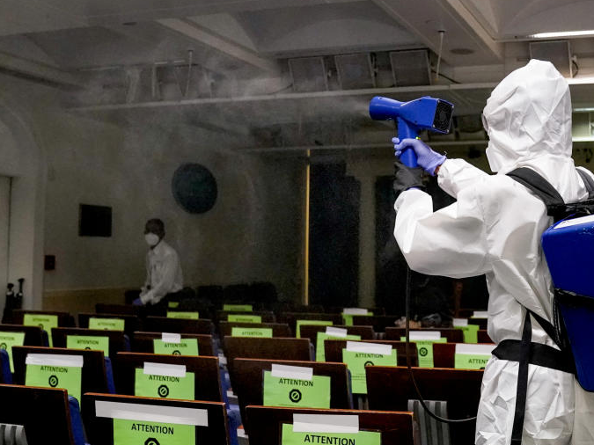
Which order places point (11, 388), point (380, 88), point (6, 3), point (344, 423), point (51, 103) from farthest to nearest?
point (51, 103) > point (380, 88) > point (6, 3) > point (11, 388) > point (344, 423)

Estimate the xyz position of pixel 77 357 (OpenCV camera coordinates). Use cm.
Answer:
(-83, 51, 292)

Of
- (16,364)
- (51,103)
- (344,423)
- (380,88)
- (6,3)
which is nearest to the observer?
(344,423)

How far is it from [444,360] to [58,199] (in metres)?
5.97

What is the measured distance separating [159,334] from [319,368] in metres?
1.51

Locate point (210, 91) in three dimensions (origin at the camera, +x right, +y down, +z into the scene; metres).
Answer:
(-0.83, -1.27, 7.33)

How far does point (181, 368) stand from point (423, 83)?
4.38 metres

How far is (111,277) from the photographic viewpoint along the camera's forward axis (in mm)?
8789

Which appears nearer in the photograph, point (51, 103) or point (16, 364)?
point (16, 364)

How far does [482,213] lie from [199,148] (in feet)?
25.4

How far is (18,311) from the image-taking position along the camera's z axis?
5.34m

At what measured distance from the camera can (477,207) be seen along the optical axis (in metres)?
1.79

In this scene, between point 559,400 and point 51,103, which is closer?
point 559,400

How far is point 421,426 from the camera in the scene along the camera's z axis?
241 cm

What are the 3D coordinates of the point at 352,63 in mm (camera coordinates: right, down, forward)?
(485, -1388, 6604)

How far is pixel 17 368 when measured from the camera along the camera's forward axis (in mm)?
3229

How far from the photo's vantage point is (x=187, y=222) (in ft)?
31.0

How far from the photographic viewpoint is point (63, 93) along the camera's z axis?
8090 mm

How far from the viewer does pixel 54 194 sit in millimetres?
8067

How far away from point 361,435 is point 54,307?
274 inches

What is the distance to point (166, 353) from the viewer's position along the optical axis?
3703mm

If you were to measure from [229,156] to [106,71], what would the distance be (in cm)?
232
